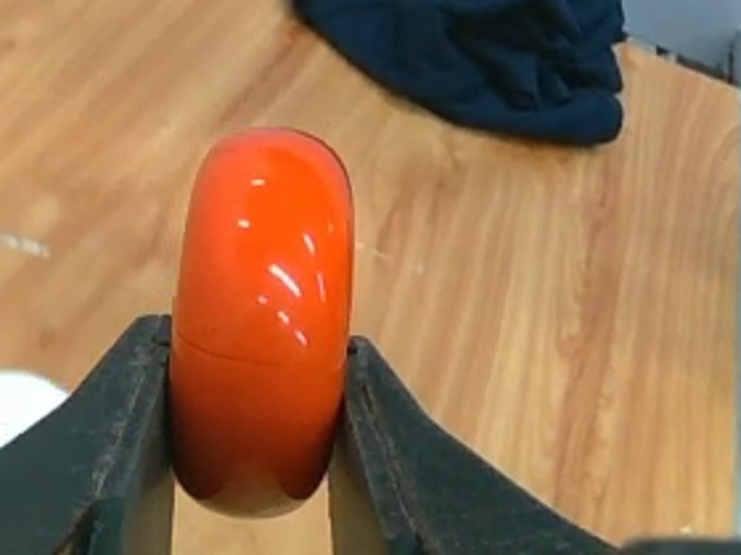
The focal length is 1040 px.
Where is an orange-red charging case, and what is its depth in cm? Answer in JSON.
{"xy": [265, 321], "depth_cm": 11.0}
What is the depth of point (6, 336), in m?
0.370
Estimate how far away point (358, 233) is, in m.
0.459
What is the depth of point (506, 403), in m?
0.406
